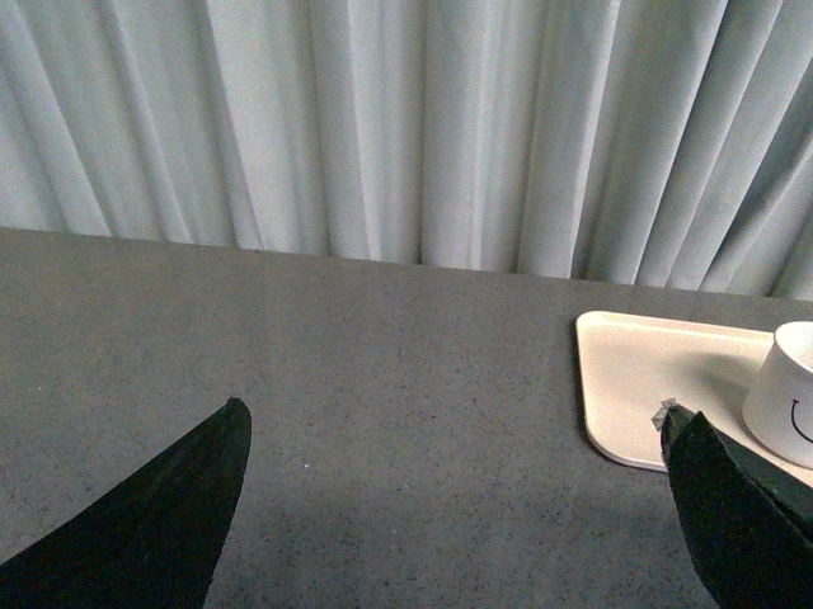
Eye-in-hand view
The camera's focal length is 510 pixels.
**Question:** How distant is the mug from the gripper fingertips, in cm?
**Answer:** 40.4

